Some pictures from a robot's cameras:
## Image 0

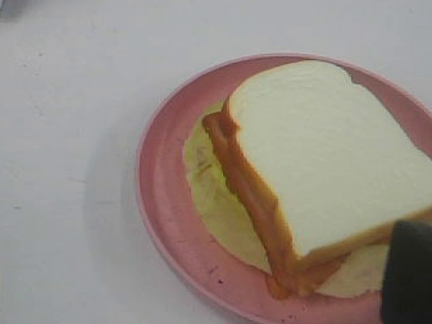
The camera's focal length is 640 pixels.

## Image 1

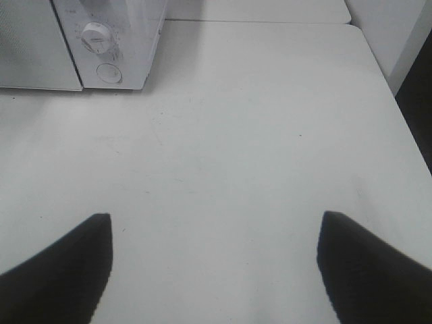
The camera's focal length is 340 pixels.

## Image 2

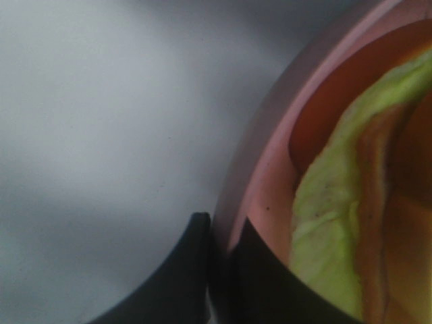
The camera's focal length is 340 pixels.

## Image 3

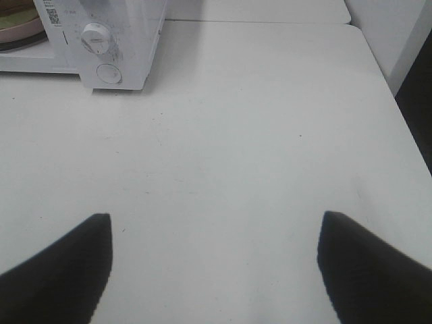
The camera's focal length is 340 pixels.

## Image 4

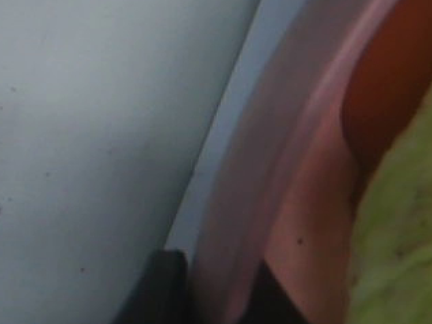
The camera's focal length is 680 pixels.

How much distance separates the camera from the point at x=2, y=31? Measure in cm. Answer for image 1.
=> 46.2
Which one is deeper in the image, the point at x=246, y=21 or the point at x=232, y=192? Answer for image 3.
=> point at x=246, y=21
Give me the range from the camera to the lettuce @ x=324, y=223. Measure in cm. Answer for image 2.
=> 11.0
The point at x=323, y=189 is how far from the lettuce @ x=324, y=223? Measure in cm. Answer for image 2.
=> 1.2
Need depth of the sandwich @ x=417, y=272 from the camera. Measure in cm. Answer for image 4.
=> 11.0
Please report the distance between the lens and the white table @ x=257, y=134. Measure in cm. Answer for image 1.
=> 48.7
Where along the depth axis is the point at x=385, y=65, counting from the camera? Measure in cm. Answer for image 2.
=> 9.9
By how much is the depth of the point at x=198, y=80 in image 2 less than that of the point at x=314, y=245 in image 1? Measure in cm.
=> 12.9
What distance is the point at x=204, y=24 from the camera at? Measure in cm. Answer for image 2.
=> 23.9
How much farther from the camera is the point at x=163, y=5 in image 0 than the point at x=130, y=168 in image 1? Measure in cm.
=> 10.2
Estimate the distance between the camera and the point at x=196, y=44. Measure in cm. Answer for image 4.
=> 21.3
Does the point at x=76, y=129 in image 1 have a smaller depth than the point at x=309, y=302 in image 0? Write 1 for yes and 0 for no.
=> 0
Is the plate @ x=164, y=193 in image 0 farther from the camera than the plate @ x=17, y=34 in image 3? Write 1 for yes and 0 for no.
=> 0
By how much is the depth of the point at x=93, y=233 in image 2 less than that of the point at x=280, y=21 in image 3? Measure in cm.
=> 47.5
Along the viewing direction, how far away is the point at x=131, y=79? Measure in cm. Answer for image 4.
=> 20.5
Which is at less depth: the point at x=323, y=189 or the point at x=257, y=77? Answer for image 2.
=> point at x=323, y=189
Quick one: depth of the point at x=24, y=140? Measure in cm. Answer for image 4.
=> 19.2
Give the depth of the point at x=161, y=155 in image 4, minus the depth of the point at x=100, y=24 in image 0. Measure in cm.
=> -31.2
